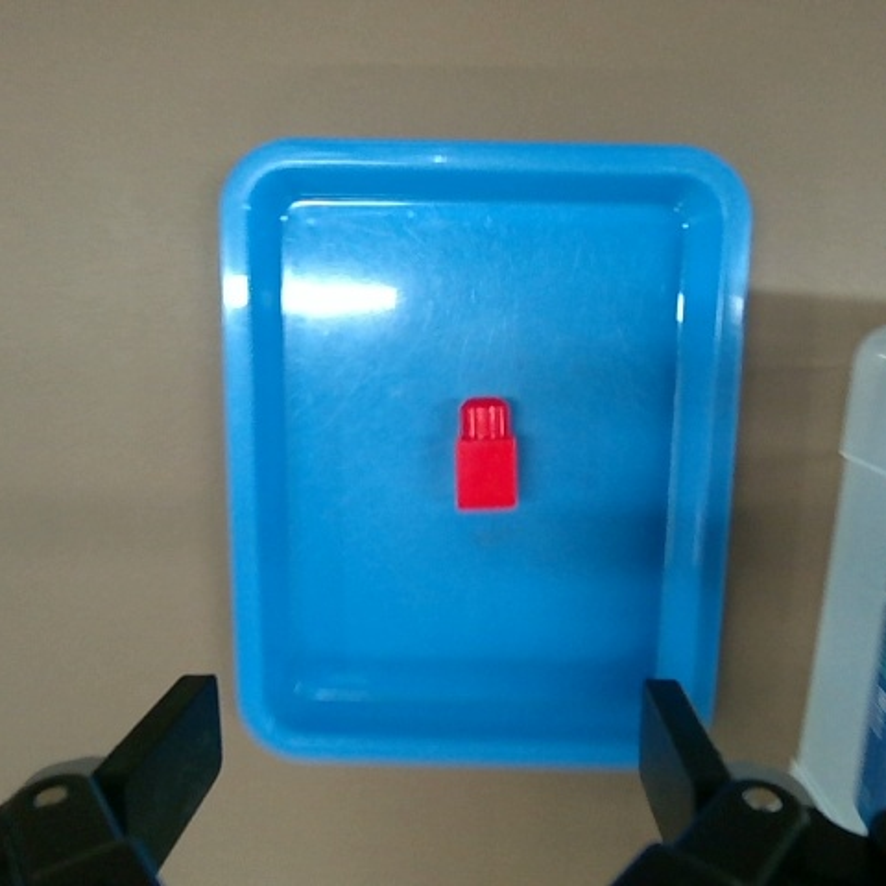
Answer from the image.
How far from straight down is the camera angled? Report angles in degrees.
9°
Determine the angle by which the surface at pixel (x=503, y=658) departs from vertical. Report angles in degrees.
89°
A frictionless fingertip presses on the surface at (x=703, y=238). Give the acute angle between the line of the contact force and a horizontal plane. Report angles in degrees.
25°
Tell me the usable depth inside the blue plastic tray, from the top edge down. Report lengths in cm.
3 centimetres
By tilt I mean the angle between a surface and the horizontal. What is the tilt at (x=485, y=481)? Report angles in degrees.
1°
